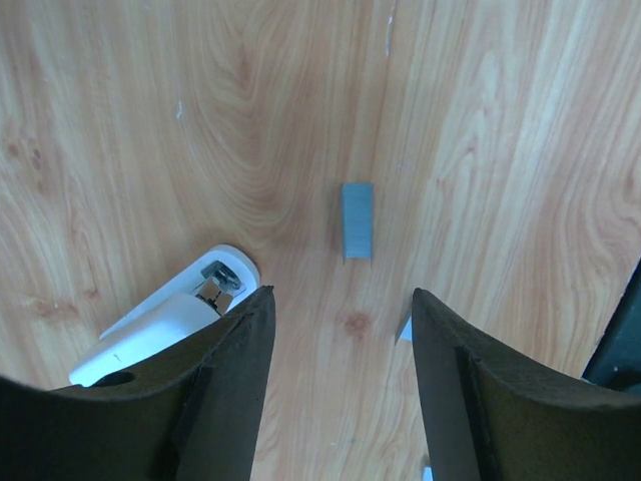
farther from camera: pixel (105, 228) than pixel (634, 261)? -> yes
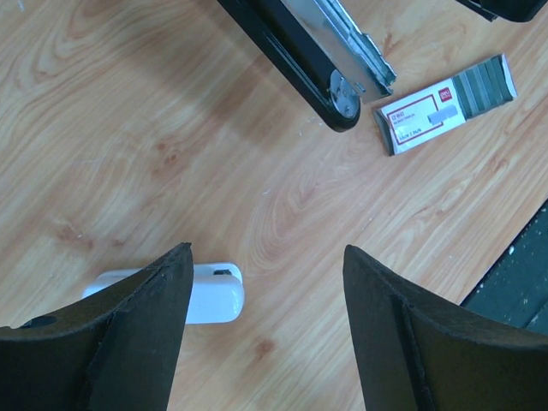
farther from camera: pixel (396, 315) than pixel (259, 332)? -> no
